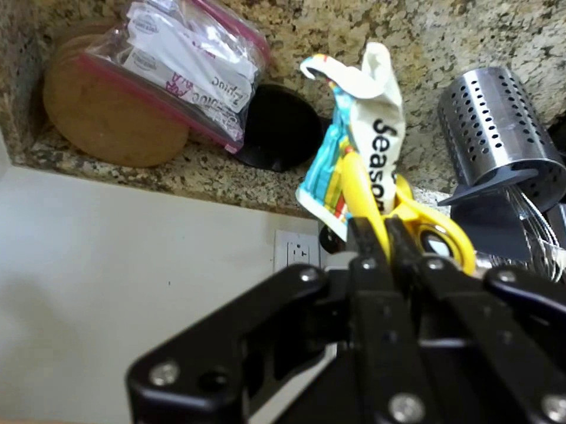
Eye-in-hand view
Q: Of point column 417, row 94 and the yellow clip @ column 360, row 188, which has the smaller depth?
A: the yellow clip @ column 360, row 188
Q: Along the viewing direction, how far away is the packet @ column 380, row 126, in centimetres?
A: 16.1 cm
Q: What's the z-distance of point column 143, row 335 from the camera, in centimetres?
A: 54.7 cm
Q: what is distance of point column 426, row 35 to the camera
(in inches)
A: 21.2 in
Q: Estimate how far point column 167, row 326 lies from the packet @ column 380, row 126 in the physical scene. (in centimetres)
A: 47.4 cm
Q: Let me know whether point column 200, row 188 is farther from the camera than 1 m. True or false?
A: false
